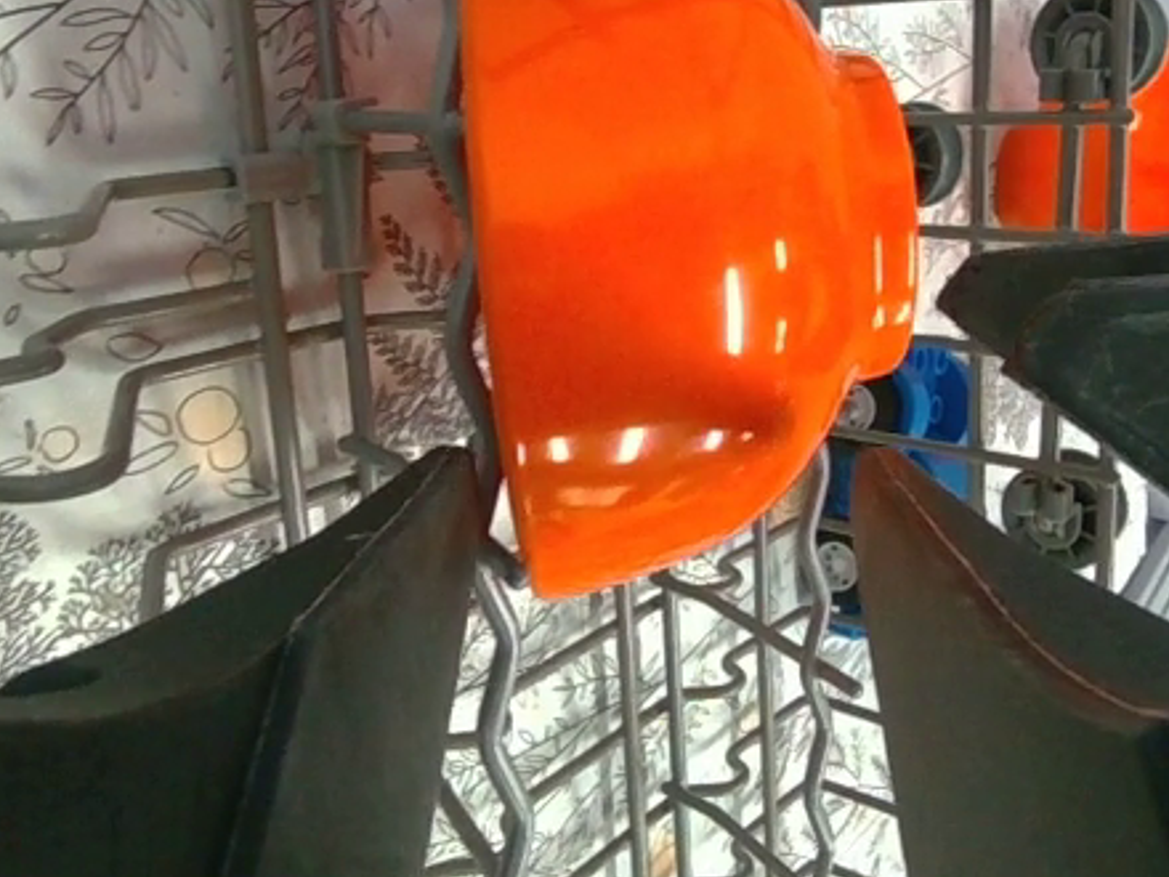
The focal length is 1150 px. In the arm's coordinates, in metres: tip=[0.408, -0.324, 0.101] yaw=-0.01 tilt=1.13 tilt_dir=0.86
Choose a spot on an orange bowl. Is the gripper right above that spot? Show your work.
Orange bowl: at (692, 166)
Going straight down, the gripper lands at: (669, 456)
Gap right in the image ≈ -0.003 m
Gap up in the image ≈ 0.038 m
Image right, in the arm's axes = (cos(yaw), sin(yaw)) = (cos(-0.01), sin(-0.01)) = (1.000, -0.010)
Image up, in the arm's axes = (-sin(yaw), cos(yaw)) = (0.010, 1.000)
Move = gap right · image right + gap up · image up = -0.003 · (1.000, -0.010) + 0.038 · (0.010, 1.000) = (-0.003, 0.038) m
Goal = tip + move = (0.408, -0.324) + (-0.003, 0.038) = (0.405, -0.286) m
Distance to move = √((-0.003)² + 0.038²) = 0.038 m
Lined up (within 0.02 m)? 0.038 ≥ 0.02, so no
